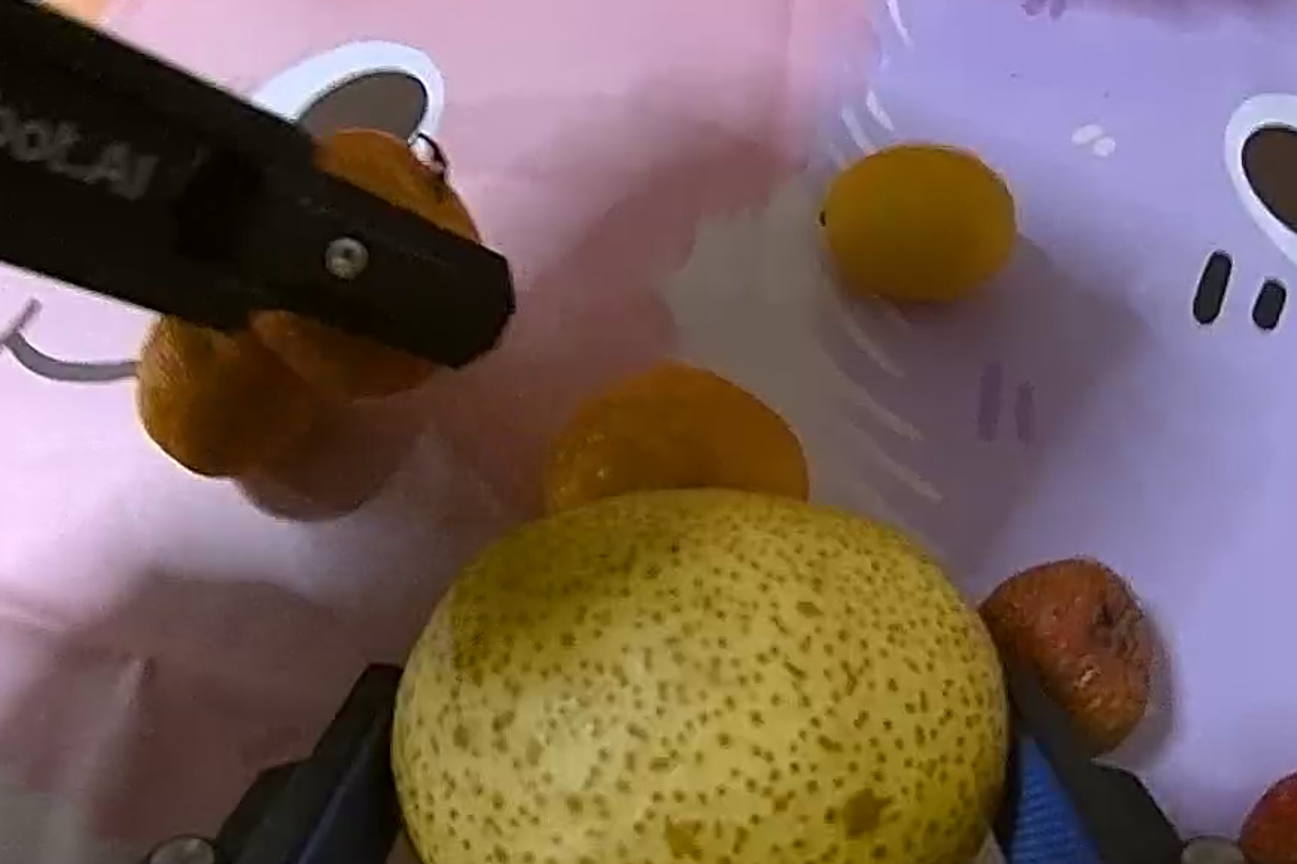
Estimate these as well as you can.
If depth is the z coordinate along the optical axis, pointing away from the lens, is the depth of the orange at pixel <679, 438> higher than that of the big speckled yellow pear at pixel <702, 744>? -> Yes.
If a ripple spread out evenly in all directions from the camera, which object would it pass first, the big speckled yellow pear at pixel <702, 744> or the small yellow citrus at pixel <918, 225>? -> The big speckled yellow pear.
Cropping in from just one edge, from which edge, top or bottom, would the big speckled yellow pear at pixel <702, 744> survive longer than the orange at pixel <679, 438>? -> Top.
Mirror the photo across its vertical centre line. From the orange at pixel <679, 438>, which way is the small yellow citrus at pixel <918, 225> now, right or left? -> Left.
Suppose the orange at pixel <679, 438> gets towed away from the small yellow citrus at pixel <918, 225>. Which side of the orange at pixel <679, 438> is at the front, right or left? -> Left.
